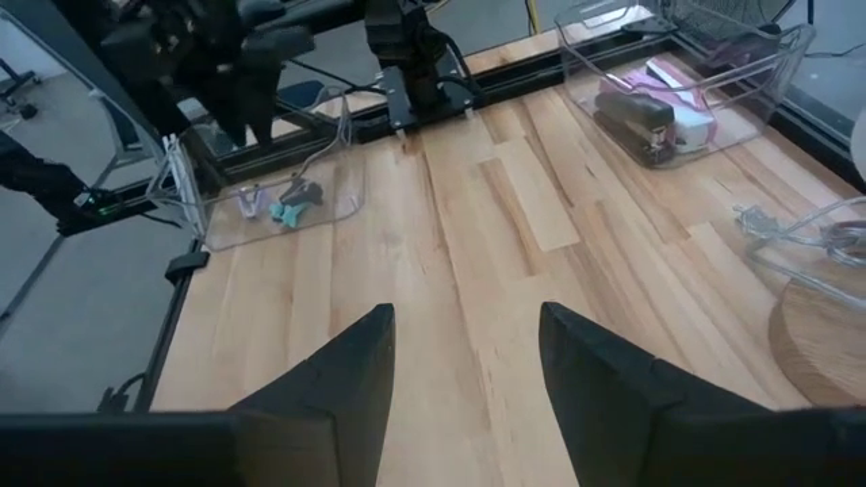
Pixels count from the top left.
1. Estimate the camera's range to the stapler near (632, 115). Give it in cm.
about 50.0 centimeters
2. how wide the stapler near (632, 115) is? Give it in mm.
about 66 millimeters
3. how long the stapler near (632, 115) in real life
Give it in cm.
about 10.5 centimeters
